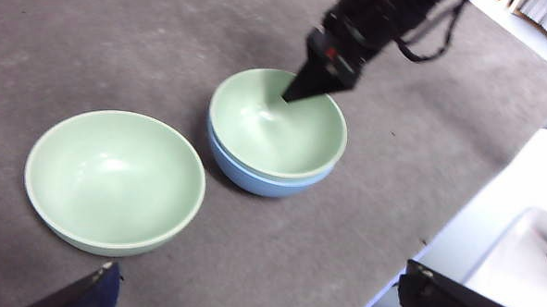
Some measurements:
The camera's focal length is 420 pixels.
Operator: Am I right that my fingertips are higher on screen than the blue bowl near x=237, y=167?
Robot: no
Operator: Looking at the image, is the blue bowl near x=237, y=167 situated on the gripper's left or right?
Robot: left
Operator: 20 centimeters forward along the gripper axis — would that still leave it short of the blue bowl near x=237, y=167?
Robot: yes
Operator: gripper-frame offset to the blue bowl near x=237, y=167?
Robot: left 2.3 centimeters / down 4.4 centimeters / forward 25.8 centimeters
